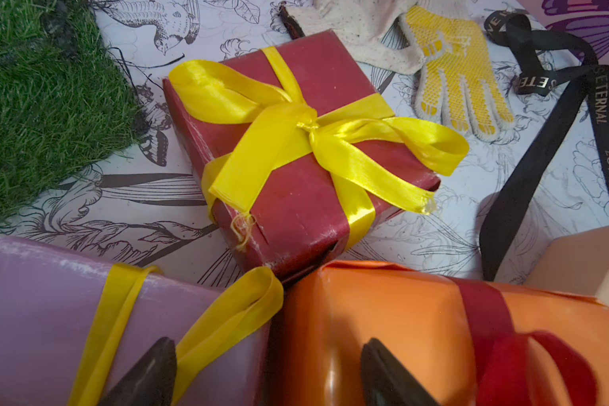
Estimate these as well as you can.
> Left or right: which way must the jaws travel to line up with the orange box @ (396, 319)?
Right
> Left or right: which way must the jaws travel to line up with the dark red box @ (306, 126)?
Right
> Left or right: which way must the jaws travel to line up with the lilac box @ (16, 319)?
Left
> Along the direction of approach, how far does the orange box @ (396, 319) lie ahead of the tips?
9 millimeters
> How far ahead of your fingertips is the lilac box @ (16, 319), counting only the way the gripper faces?
13 millimeters
> How far past the fingertips, in the pointing direction, is the dark red box @ (306, 126)?
96 millimeters
